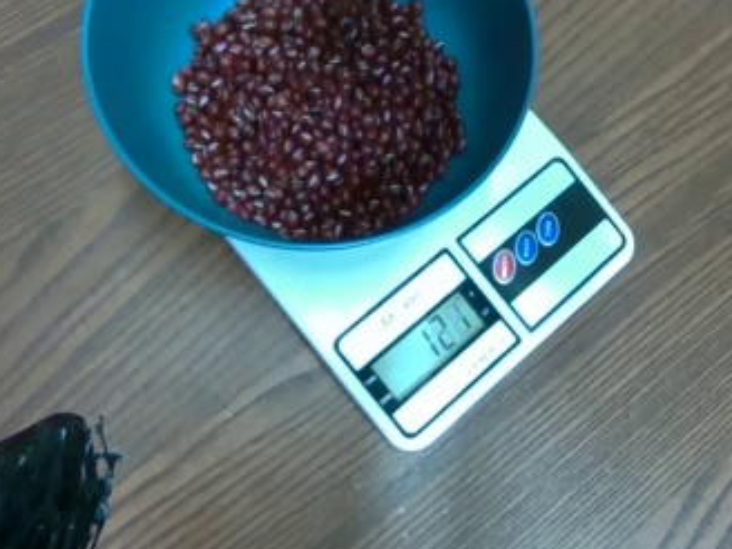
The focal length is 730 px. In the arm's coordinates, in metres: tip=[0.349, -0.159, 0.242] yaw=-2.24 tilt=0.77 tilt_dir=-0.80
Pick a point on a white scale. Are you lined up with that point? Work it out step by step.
White scale: at (422, 311)
Spot straight below the gripper: (380, 440)
Offset right in the image ≈ 0.016 m
Offset up in the image ≈ 0.056 m
Image right, in the arm's axes = (cos(yaw), sin(yaw)) = (cos(-2.24), sin(-2.24)) = (-0.620, -0.784)
Image up, in the arm's axes = (-sin(yaw), cos(yaw)) = (0.784, -0.620)
Move = offset right × image right + offset up × image up = 0.016 × (-0.620, -0.784) + 0.056 × (0.784, -0.620) = (0.034, -0.047) m
New position = tip + move = (0.349, -0.159) + (0.034, -0.047) = (0.383, -0.206) m
Distance to move = √(0.034² + (-0.047)²) = 0.058 m
Lined up (within 0.02 m)? 0.058 ≥ 0.02, so no
